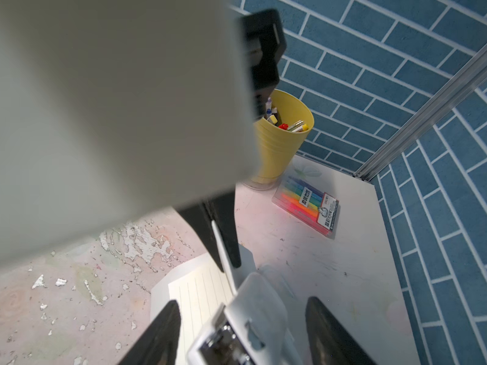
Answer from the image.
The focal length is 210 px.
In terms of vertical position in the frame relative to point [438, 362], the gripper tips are further up.
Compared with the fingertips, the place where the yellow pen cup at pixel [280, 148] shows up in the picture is higher.
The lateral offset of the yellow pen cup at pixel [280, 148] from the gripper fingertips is 0.071 metres to the right.
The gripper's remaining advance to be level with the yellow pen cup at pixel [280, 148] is 0.278 metres.
